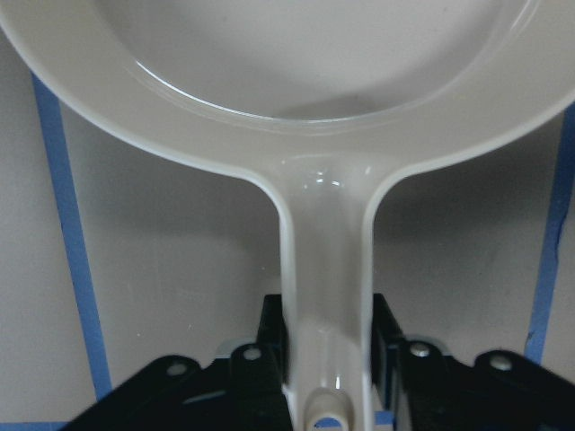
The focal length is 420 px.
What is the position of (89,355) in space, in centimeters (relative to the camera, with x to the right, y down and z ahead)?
(-10.8, 7.4, 22.2)

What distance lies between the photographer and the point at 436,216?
0.206 meters

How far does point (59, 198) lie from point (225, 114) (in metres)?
0.089

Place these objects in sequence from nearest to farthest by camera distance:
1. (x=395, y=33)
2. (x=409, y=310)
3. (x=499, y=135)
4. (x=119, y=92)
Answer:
(x=499, y=135) < (x=119, y=92) < (x=395, y=33) < (x=409, y=310)

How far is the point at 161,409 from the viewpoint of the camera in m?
0.090

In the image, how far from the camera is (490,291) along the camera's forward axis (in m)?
0.218

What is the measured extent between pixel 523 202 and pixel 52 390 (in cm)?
26.4

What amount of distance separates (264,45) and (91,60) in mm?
68

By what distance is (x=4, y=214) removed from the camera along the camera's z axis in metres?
0.199

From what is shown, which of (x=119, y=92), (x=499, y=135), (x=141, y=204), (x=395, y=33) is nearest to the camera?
(x=499, y=135)

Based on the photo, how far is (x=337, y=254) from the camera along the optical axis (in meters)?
0.144

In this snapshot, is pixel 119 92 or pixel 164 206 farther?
pixel 164 206

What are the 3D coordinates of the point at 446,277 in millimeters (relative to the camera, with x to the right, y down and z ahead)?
(78, 33, 215)

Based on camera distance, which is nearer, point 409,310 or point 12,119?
point 12,119

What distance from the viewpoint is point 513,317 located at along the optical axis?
0.223 m

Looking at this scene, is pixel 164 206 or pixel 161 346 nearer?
pixel 164 206

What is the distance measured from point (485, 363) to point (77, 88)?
14.7cm

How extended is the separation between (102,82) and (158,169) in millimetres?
50

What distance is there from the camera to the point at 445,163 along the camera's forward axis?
136 mm

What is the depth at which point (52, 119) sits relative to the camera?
0.614ft

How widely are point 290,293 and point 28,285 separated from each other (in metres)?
0.148

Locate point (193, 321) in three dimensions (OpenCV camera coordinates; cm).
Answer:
(-5.2, 5.5, 21.8)

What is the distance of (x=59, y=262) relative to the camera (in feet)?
0.677
